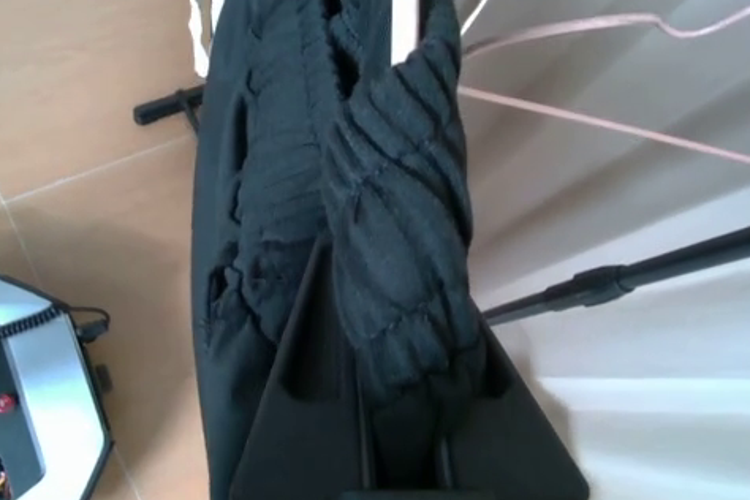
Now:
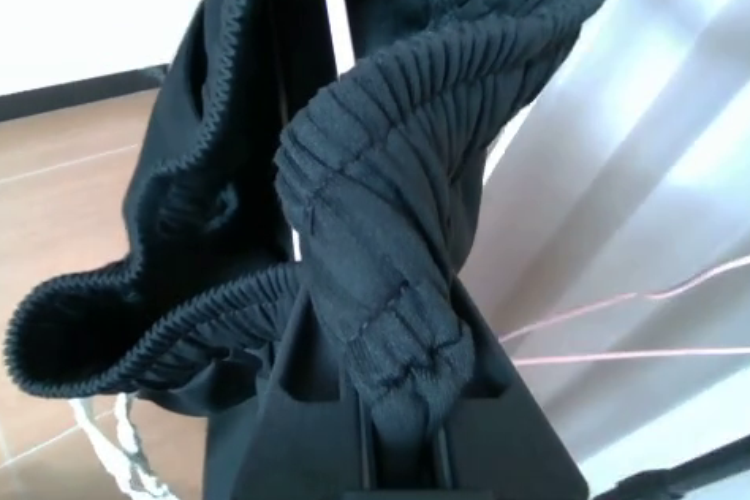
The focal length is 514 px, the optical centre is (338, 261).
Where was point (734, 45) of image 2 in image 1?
out of view
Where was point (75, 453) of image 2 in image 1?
[66, 204]
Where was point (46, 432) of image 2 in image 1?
[36, 180]
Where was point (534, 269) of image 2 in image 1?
[555, 64]
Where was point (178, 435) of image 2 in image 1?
[167, 200]
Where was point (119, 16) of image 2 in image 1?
out of view
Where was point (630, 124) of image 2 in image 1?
out of view
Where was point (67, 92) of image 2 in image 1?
out of view
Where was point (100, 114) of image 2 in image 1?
out of view
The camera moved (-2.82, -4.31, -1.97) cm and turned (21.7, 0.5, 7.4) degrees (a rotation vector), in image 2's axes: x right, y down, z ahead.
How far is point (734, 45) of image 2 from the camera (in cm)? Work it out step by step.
In image 1: out of view, so can't triangulate
Estimated depth ~ 48.5 cm
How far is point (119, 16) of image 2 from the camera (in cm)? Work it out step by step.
In image 1: out of view, so can't triangulate
Estimated depth ~ 160.7 cm
